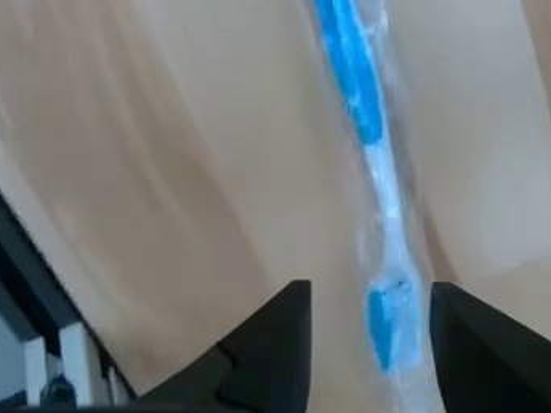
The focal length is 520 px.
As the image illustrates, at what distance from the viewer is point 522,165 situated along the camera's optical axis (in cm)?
13.6

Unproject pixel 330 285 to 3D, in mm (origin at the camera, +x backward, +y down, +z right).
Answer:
(-149, 23, 16)

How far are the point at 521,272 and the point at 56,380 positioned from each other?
137 millimetres

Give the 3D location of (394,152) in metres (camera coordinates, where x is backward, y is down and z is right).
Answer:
(-0.136, -0.014, 0.032)

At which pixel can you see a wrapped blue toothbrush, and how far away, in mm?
(359, 114), 131 mm

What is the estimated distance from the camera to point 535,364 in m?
0.066

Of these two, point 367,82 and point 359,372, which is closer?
point 367,82

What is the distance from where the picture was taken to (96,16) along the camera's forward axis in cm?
12.7

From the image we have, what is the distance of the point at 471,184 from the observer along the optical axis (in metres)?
0.138

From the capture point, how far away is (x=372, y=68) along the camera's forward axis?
128 millimetres

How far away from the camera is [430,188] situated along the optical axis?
0.139m

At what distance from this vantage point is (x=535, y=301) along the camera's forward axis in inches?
5.88

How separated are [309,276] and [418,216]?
0.035 meters

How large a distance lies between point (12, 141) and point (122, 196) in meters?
0.030

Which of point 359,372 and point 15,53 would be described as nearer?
point 15,53

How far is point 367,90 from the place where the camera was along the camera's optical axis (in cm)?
12.9

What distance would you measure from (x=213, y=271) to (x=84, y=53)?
6.5 centimetres
